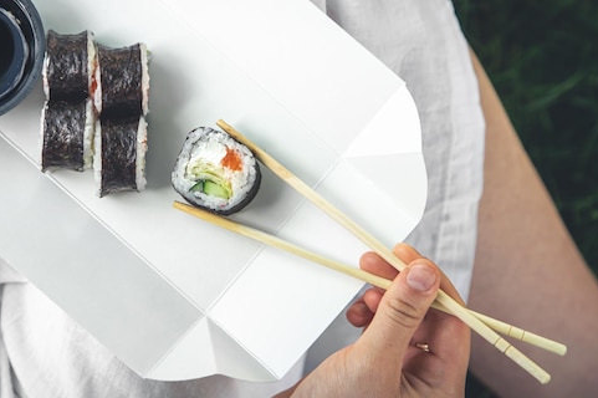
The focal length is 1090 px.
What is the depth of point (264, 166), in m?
0.53
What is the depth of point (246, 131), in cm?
53.4
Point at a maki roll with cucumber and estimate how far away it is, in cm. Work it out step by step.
Location: (215, 172)
Edges: (183, 147), (251, 199)
Size in pixels = √((251 − 183)² + (199 − 147)²) = 86 px
Physical size ≈ 4.1 cm
Depth = focal length × physical size / size in pixels = 1090 × 4.1 / 86 = 52.0 cm
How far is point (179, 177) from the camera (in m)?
0.52
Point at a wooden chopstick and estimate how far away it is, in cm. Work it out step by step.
Location: (322, 261)
Edges: (173, 205), (546, 340)
Size in pixels = √((546 − 173)² + (340 − 205)²) = 397 px
Physical size ≈ 18.8 cm
Depth = focal length × physical size / size in pixels = 1090 × 18.8 / 397 = 51.6 cm
